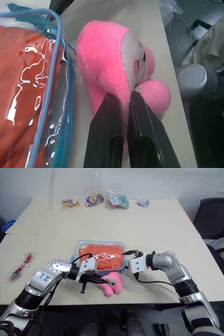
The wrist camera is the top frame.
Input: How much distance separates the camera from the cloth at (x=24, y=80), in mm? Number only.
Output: 122
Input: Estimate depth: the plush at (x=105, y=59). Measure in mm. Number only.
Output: 90
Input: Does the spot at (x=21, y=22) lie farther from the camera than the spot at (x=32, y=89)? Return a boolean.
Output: true
